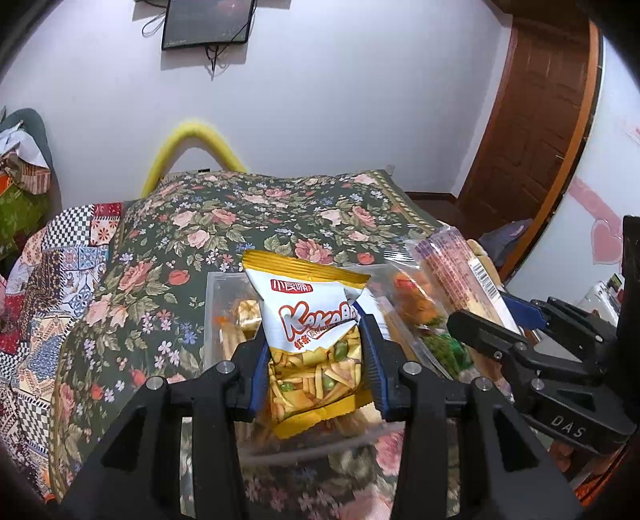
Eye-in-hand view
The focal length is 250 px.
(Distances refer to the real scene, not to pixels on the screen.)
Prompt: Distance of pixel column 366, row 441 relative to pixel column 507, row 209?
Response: 2.04 meters.

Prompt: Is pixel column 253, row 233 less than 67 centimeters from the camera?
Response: Yes.

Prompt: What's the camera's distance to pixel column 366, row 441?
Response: 0.13 meters.

